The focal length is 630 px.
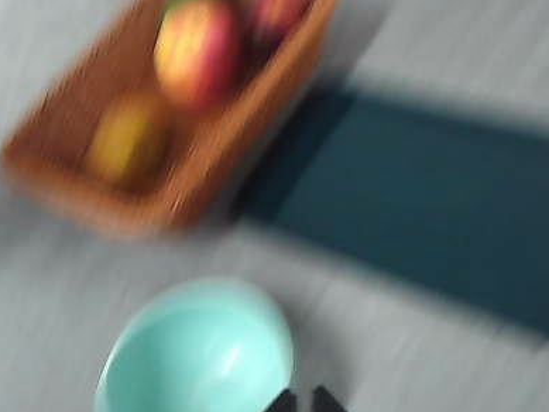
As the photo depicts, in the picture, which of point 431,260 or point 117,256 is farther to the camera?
point 117,256

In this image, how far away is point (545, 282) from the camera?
1.288 feet

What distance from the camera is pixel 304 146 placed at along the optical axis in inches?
20.50

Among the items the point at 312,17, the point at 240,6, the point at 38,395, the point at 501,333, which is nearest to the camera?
the point at 501,333

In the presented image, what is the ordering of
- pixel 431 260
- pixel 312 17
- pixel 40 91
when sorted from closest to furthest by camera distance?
1. pixel 431 260
2. pixel 312 17
3. pixel 40 91

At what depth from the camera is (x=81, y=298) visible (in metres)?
0.505

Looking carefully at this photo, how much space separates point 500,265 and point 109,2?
53.2cm

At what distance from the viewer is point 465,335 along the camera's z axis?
394mm

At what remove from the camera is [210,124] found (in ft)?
1.827

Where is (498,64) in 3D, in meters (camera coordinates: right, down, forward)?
(0.178, -0.112, 0.510)

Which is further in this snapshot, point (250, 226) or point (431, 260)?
point (250, 226)

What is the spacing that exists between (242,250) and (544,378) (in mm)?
230

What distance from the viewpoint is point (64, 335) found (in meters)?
0.490

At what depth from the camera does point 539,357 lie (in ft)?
1.220

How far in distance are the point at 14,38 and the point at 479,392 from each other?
0.633m

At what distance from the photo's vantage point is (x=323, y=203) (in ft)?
1.577

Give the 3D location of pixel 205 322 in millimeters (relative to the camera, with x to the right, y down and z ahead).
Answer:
(-46, 77, 419)

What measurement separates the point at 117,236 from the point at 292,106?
18.3 centimetres

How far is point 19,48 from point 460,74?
0.486 meters

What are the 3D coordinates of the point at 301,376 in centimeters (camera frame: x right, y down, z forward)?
(1.8, 11.2, 41.2)

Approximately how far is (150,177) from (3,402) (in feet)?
0.675

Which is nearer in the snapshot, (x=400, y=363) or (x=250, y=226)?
(x=400, y=363)

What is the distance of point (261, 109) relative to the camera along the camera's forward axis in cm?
50.6
